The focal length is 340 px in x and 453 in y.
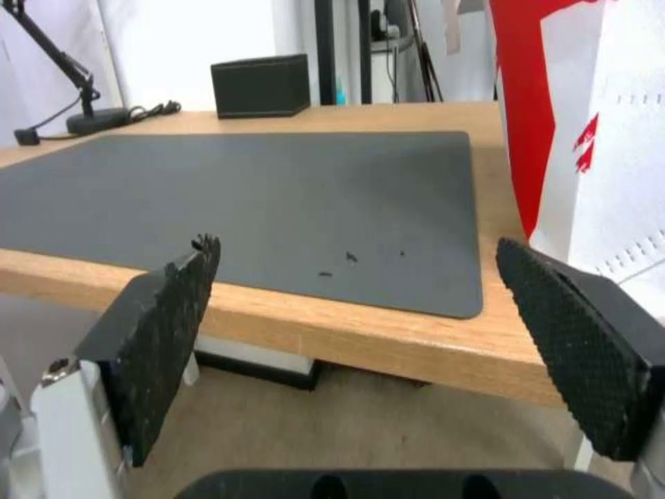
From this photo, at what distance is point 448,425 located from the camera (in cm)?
108.7

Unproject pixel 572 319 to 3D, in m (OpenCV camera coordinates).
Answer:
(0.064, 0.014, 0.091)

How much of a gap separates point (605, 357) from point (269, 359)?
50.14 inches

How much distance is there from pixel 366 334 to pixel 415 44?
2.729 meters

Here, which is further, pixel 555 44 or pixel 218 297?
pixel 218 297

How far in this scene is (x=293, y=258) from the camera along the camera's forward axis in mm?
309

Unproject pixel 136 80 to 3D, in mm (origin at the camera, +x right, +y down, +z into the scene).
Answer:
(-601, -388, 1020)

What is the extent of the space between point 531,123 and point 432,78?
8.814 ft

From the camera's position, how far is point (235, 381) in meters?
1.308

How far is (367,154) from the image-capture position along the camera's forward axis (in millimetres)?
517

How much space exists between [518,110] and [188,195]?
0.386m

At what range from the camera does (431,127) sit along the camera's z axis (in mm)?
615

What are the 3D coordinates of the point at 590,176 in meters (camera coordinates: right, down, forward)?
(0.152, -0.033, 0.198)

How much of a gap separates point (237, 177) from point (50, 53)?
28.82 inches

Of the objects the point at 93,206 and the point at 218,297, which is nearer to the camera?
the point at 218,297

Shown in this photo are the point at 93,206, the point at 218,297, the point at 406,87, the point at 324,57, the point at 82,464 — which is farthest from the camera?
the point at 406,87

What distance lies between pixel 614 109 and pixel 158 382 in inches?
9.34

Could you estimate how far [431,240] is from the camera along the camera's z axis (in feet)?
1.031

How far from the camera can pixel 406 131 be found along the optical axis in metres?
0.603

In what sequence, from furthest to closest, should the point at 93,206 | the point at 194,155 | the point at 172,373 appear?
1. the point at 194,155
2. the point at 93,206
3. the point at 172,373

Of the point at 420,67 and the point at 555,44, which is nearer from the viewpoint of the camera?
the point at 555,44

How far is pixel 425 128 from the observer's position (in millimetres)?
610

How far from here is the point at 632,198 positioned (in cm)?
19.3
